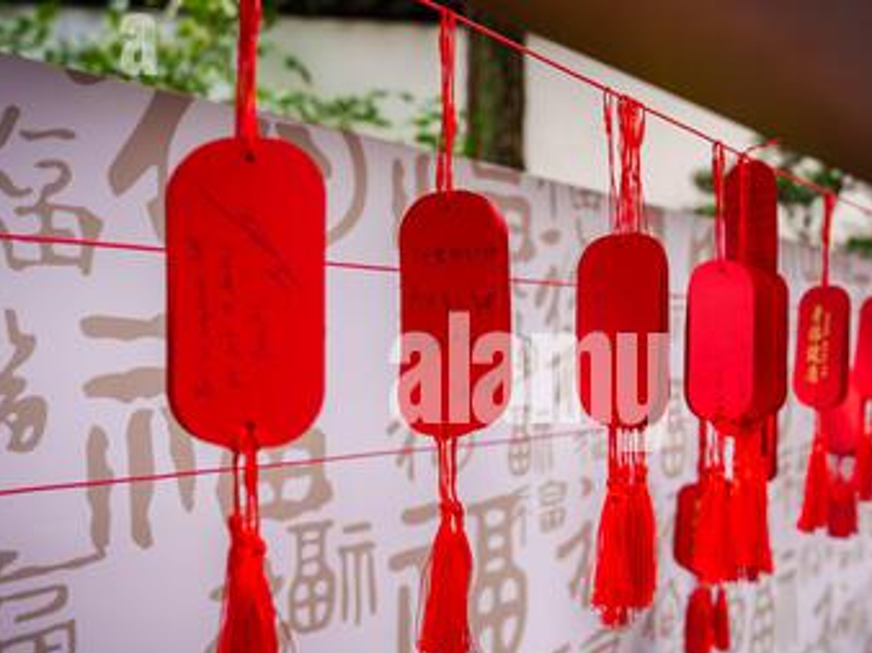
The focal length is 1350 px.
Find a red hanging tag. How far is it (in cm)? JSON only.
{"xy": [450, 357], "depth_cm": 50.1}
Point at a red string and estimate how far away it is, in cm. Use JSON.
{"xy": [447, 101], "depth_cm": 52.2}
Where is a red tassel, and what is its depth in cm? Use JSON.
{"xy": [248, 623], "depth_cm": 47.2}
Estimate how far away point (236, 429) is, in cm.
44.5
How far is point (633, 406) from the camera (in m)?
0.582
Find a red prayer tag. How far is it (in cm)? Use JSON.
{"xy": [246, 292], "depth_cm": 44.2}
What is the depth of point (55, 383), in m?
0.582
